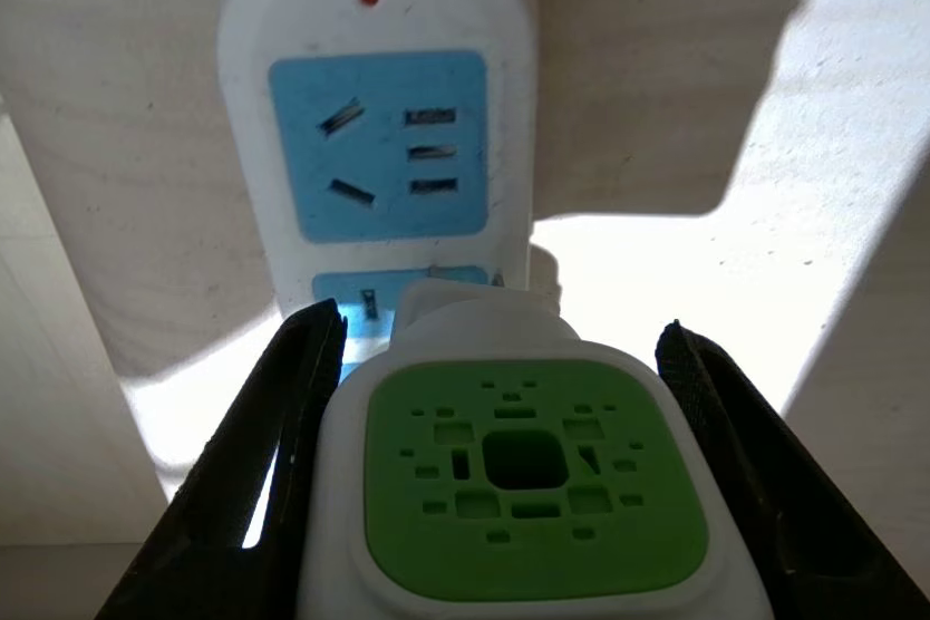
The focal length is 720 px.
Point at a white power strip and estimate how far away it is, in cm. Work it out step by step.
Position in the image: (373, 129)
Opposite edges: (238, 153), (532, 153)
Size in pixels = 532 − 238 = 294 px
Physical size ≈ 5.2 cm
Distance from the camera = focal length × physical size ÷ size in pixels = 720 × 5.2 ÷ 294 = 12.7 cm
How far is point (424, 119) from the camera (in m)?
0.124
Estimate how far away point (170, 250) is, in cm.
17.8
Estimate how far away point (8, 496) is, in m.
1.658
